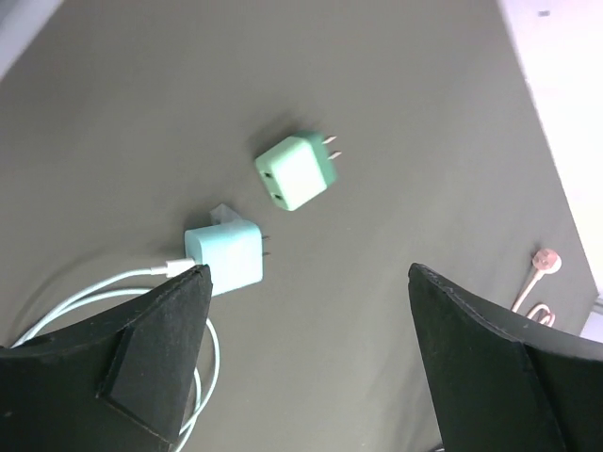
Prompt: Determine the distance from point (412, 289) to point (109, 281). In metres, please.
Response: 0.17 metres

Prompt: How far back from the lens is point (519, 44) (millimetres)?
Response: 415 millimetres

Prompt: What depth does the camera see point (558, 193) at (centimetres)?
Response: 59 centimetres

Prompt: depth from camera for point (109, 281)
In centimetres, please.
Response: 22 centimetres

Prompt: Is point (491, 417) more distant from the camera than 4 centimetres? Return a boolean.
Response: true

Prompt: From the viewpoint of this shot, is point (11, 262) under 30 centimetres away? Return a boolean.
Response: true

